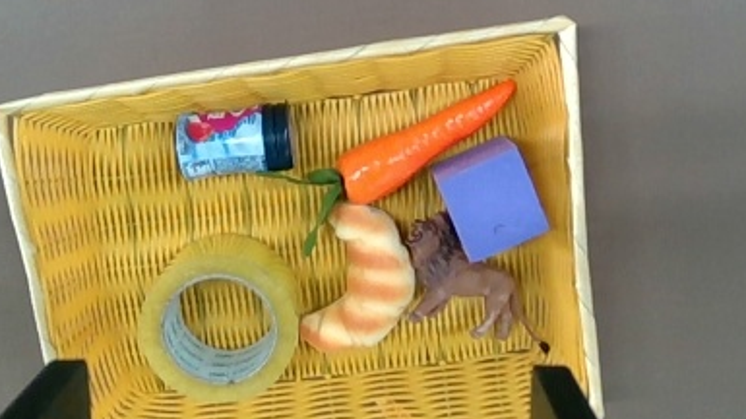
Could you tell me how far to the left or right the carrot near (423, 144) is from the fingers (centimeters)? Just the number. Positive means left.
-5.4

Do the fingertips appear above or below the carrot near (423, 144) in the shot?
below

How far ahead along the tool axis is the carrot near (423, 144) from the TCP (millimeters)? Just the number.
365

